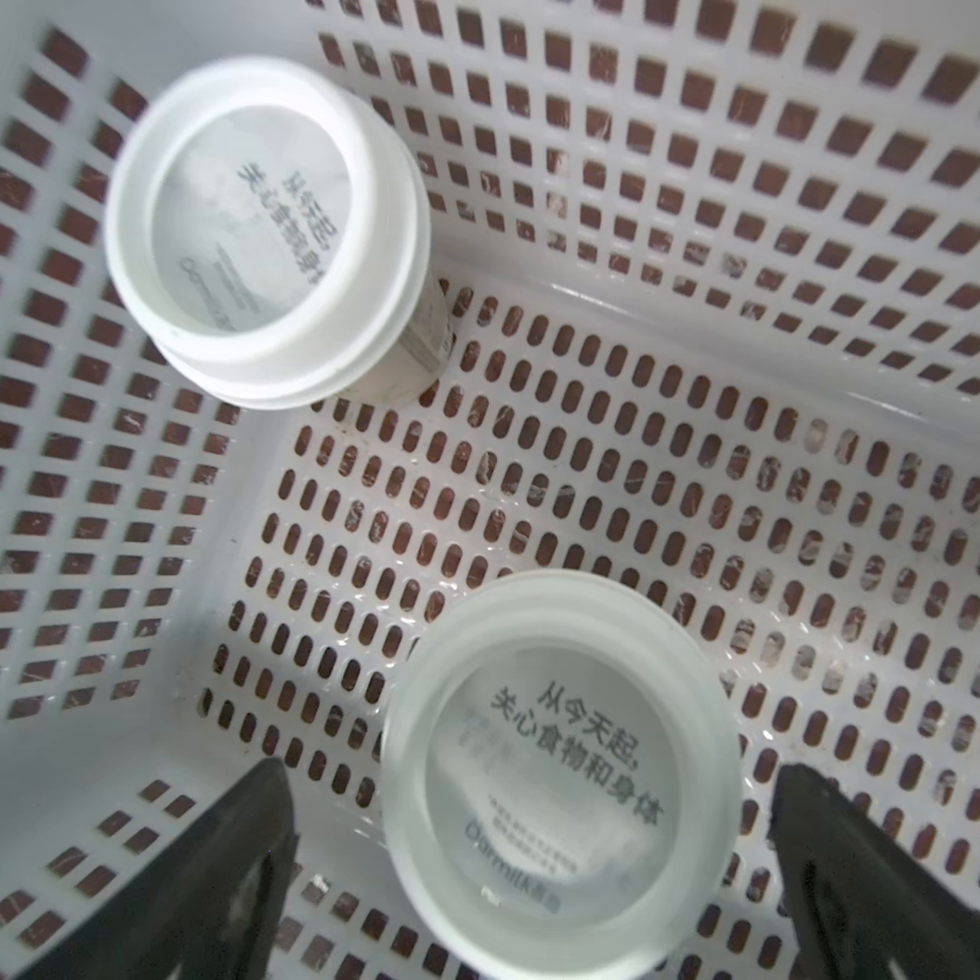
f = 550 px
What movement along the gripper's own three axes takes its tips to the basket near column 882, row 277 (m)? No need to be exact. -> right: 0.08 meters, then up: 0.07 meters, then forward: 0.08 meters
